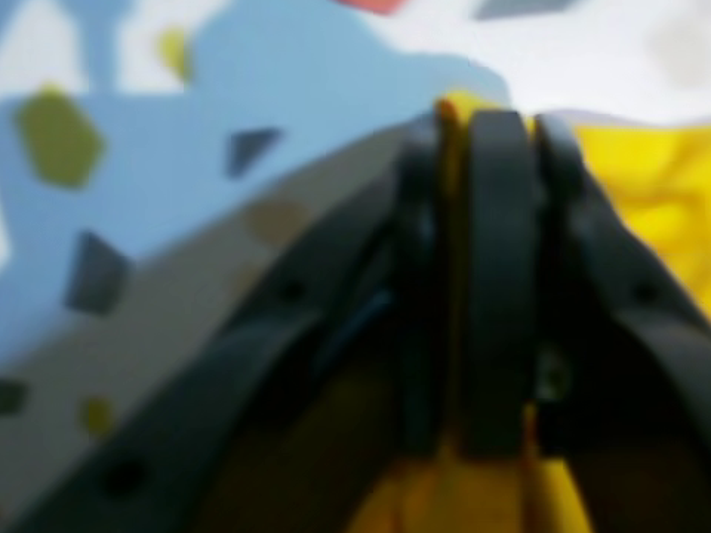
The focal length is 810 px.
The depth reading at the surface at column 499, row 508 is 11.3 centimeters.
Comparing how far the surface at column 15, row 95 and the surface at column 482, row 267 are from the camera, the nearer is the surface at column 482, row 267.
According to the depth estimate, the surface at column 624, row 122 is 11.4 centimeters from the camera.
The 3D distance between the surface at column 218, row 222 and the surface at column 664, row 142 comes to 6.7 centimeters.
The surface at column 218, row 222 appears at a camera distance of 12.3 centimeters.
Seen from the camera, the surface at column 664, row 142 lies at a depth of 11.3 centimeters.
